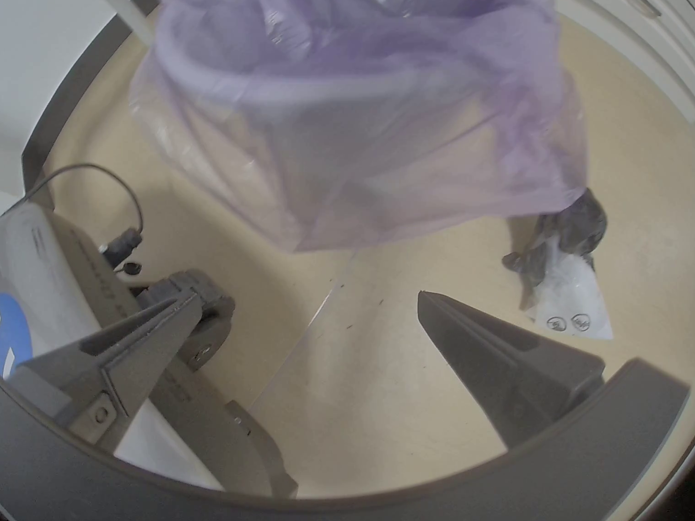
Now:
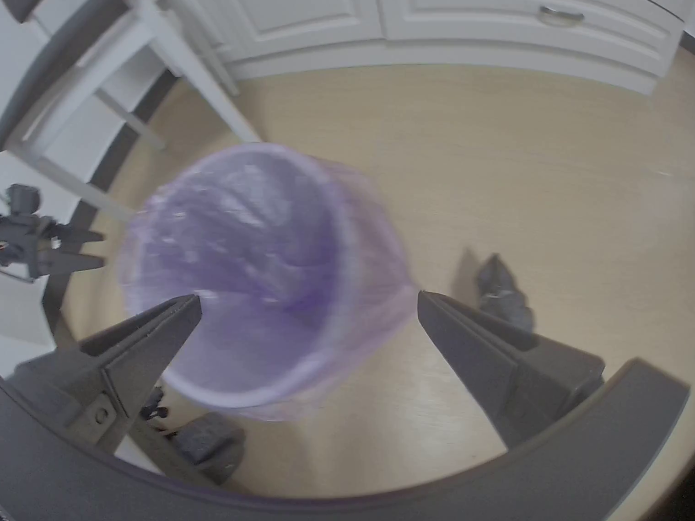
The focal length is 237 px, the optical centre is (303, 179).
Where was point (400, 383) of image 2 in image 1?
[448, 272]
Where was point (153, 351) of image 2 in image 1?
on the gripper
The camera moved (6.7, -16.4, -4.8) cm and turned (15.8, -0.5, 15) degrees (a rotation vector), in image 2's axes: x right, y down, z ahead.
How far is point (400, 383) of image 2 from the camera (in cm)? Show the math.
In image 1: (448, 272)
Lens distortion: too large to triangulate
Estimated depth ≈ 25.6 cm
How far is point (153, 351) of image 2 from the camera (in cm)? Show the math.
In image 1: it moves with the camera, so can't triangulate
Estimated depth ≈ 5.8 cm
